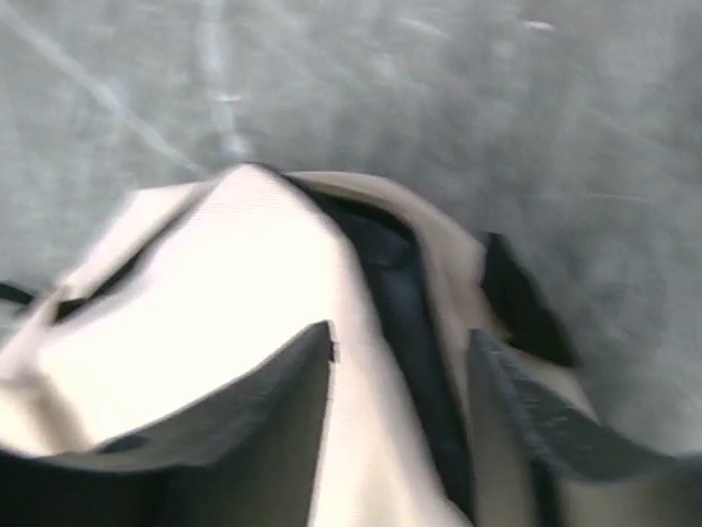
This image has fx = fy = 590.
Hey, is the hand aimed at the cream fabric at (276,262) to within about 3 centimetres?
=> Nope
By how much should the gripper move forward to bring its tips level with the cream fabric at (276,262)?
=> Roughly 0.054 metres ahead of the tips.
